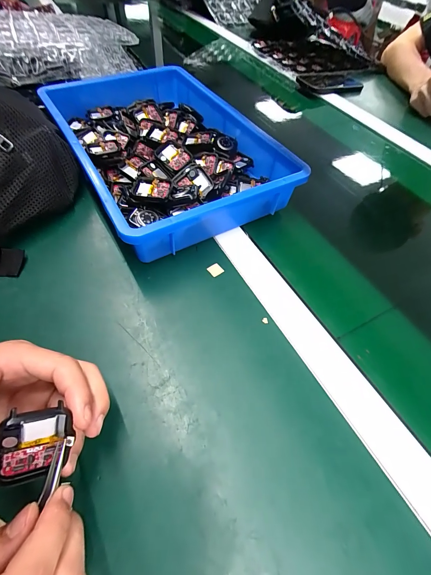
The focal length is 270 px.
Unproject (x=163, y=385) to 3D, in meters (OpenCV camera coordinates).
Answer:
(-0.047, 0.090, 0.250)

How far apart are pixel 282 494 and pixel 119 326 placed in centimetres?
20.4

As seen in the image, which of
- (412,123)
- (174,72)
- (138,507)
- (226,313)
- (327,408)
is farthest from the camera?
(412,123)

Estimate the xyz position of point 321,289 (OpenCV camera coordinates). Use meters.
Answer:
(0.127, 0.003, 0.328)

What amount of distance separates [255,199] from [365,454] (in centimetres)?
27.4

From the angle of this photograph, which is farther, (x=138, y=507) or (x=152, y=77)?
(x=152, y=77)

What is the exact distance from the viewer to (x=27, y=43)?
15.96 inches

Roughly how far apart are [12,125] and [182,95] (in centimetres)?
31.1

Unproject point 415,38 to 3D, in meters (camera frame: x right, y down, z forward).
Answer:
(0.535, -0.665, 0.729)

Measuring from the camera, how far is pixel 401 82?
0.69 meters

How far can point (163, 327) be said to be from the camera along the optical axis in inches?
11.25

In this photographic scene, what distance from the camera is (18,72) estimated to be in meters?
0.43

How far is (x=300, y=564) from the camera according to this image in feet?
0.61

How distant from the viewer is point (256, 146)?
420 millimetres

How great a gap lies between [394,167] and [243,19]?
0.70 meters

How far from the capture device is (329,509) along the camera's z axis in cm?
20.5

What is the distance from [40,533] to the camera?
0.454 feet

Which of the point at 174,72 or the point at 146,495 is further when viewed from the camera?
the point at 174,72

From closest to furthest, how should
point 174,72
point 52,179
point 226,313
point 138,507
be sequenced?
point 138,507 → point 226,313 → point 52,179 → point 174,72

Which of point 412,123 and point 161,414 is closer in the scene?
point 161,414

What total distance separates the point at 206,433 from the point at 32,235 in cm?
29.7

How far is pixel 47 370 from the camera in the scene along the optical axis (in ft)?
0.60

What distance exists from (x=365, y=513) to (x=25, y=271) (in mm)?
395
